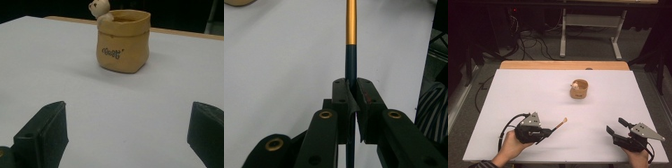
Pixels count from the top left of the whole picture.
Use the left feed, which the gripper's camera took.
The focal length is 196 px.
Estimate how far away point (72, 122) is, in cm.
22.3
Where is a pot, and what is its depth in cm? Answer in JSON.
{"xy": [123, 40], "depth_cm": 26.9}
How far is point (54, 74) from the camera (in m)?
0.316
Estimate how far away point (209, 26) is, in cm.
147.5
